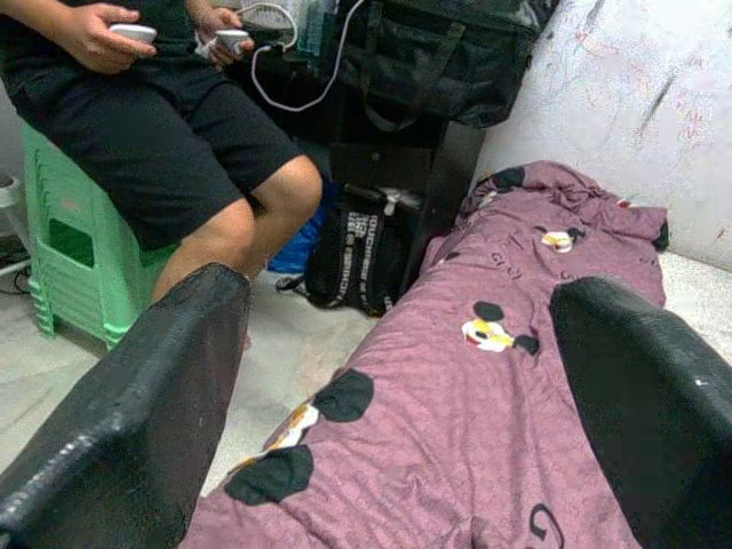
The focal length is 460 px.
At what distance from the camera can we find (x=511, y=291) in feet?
2.798

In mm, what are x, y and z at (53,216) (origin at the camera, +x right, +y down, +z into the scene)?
(-641, -111, 955)

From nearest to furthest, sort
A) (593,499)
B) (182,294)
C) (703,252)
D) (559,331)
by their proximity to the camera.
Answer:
1. (182,294)
2. (559,331)
3. (593,499)
4. (703,252)

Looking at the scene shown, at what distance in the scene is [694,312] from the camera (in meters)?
0.920

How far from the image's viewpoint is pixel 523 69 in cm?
101.6

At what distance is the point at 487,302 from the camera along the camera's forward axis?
81.4 centimetres

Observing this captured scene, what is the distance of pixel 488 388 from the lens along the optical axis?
627mm

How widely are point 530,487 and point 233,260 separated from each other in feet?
1.815

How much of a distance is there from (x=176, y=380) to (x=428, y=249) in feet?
3.988

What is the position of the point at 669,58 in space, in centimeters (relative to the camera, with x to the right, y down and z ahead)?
(69.8, -48.7, 106.8)

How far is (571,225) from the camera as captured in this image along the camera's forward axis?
1103mm

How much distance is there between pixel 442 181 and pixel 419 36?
1.135 feet

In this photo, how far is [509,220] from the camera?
1085 millimetres

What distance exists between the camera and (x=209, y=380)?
0.076m

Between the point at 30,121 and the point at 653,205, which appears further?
the point at 653,205

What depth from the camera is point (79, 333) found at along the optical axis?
1.113m

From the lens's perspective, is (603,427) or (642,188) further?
(642,188)

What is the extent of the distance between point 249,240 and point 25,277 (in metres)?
0.856

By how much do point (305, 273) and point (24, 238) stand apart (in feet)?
2.250

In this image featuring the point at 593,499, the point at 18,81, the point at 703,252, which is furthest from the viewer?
the point at 703,252

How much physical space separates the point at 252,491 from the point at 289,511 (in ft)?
0.159

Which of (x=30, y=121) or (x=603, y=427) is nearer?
(x=603, y=427)

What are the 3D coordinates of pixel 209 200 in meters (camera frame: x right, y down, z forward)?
(-0.256, -0.115, 0.765)
